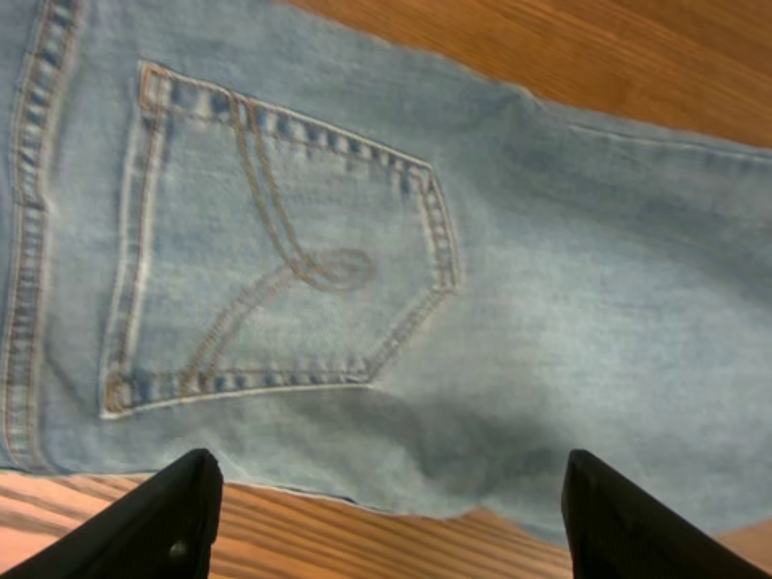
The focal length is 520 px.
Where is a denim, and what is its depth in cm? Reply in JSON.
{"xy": [262, 246], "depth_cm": 24.4}
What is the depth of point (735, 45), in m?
0.28
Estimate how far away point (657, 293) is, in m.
0.29
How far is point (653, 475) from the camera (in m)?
0.31
